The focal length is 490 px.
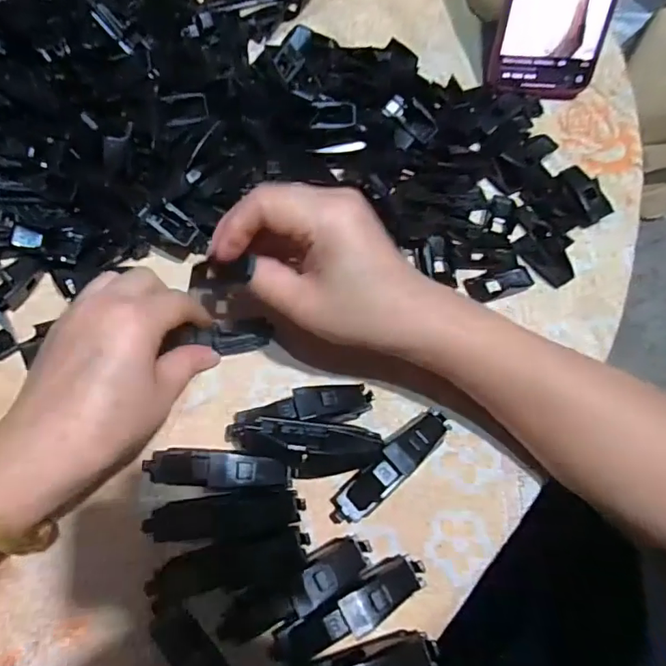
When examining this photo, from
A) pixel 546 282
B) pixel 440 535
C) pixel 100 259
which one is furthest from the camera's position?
pixel 546 282

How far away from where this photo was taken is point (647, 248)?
133.5cm

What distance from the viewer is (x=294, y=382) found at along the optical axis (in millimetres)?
295

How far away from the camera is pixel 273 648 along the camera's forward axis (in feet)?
0.797

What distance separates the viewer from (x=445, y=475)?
29.0cm

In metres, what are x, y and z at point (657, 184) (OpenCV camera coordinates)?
(0.727, -0.343, 1.224)

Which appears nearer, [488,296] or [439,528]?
[439,528]

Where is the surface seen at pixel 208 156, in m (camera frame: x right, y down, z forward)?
(-0.085, -0.119, 0.318)

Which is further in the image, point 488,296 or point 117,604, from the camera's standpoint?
point 488,296

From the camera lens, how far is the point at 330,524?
26.9 cm

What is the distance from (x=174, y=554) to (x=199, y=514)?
0.88 inches

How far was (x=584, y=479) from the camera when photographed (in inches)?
11.02

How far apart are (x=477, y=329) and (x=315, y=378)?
9.6 centimetres

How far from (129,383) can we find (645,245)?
1.426 metres

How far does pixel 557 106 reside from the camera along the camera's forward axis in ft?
1.320

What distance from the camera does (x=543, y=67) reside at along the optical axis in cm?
38.8

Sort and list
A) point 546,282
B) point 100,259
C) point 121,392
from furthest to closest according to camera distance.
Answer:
point 546,282 > point 100,259 > point 121,392

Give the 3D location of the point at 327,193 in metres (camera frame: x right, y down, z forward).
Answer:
(-0.004, -0.067, 0.236)

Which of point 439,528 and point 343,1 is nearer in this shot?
point 439,528

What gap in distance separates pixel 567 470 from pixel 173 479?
0.209m

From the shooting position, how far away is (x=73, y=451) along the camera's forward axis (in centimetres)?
19.7

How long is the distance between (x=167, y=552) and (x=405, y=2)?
45.6 cm

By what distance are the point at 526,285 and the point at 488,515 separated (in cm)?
14.6
